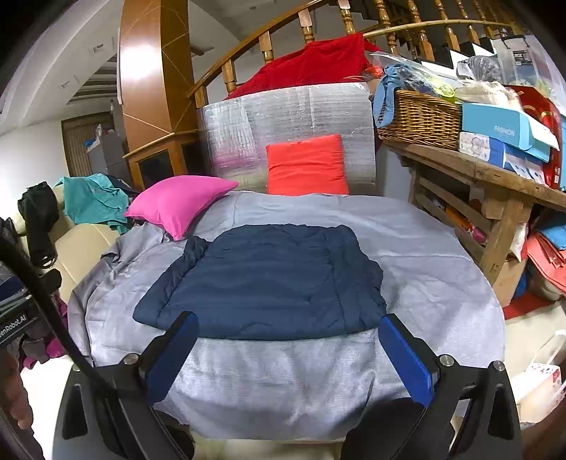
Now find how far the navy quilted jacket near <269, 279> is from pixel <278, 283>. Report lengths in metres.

Approximately 0.020 metres.

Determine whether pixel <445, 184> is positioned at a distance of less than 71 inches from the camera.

yes

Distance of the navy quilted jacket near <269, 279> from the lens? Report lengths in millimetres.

I'd say 374 millimetres.

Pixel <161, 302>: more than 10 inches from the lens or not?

yes

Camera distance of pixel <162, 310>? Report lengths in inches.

Around 13.8 inches.

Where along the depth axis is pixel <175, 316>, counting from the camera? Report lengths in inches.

13.3 inches from the camera.

